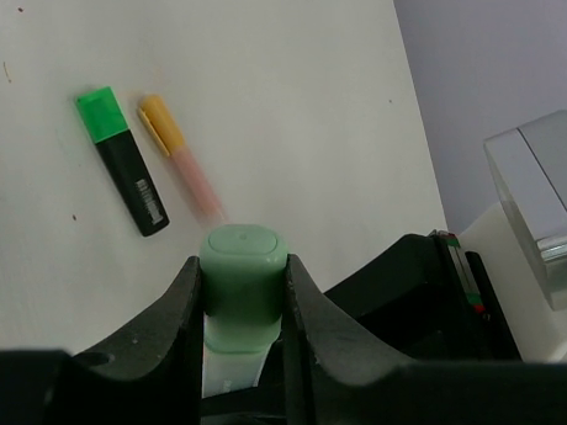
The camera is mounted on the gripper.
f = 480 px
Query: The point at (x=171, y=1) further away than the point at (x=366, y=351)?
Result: yes
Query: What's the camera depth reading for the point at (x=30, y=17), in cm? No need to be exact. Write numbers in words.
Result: thirty centimetres
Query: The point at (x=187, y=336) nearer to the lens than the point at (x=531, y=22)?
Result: yes
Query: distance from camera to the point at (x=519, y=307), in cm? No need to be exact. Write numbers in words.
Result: fifteen centimetres
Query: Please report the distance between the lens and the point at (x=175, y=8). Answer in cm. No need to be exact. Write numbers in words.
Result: thirty-nine centimetres
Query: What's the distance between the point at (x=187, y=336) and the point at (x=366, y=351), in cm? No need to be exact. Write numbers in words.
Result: three centimetres
